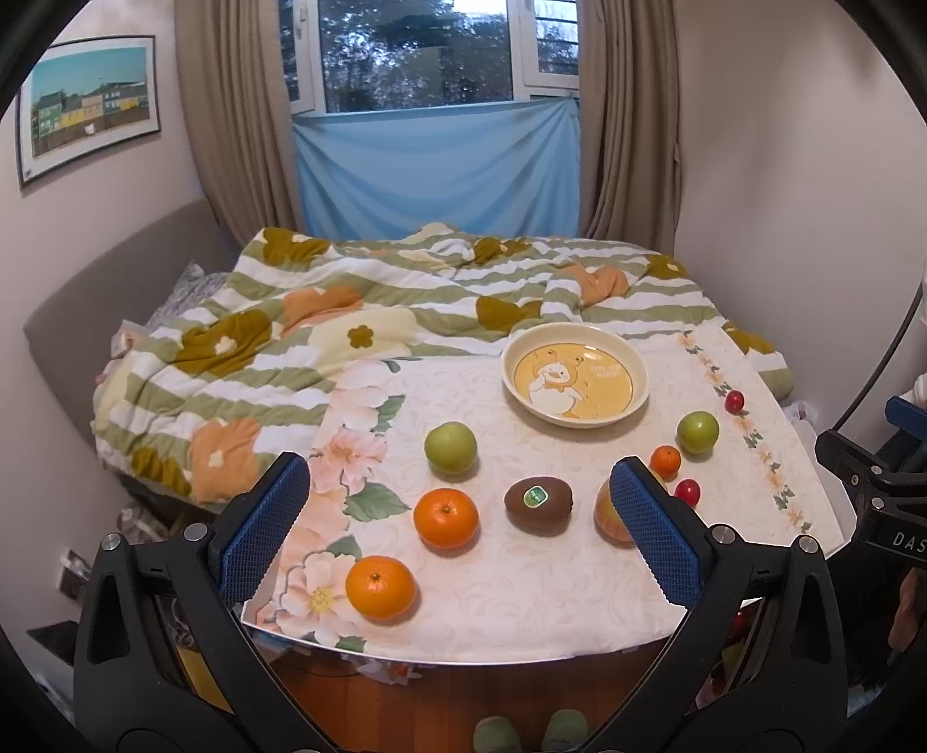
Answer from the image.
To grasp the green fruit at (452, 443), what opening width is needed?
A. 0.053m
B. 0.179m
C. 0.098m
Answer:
A. 0.053m
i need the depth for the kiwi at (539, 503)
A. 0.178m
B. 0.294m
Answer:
B. 0.294m
